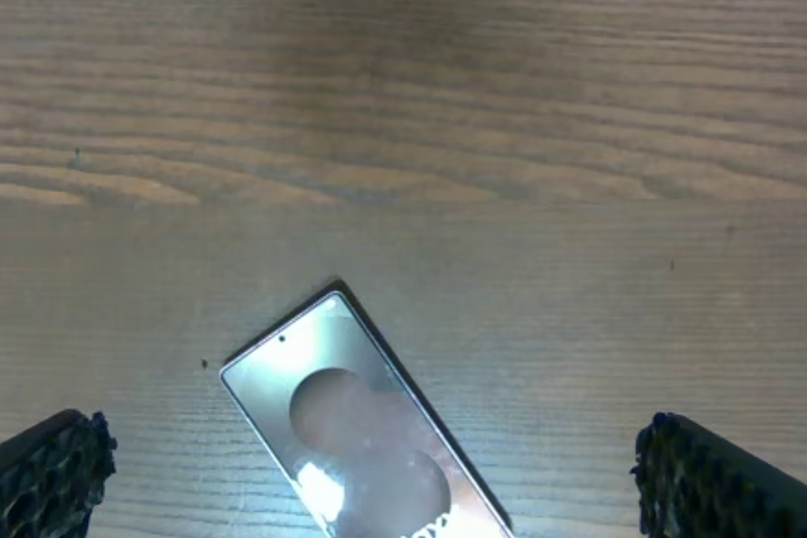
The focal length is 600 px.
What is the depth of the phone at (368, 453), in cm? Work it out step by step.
True span ≈ 7.9 cm
Endpoints: (302, 498), (431, 412)
Span in the image = √((431 − 302)² + (498 − 412)²) = 155 px
Depth = focal length × true span ÷ span in the image = 600 × 7.9 ÷ 155 = 30.6 cm
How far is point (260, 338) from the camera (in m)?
0.315
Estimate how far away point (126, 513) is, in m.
0.309
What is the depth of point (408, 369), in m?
0.316
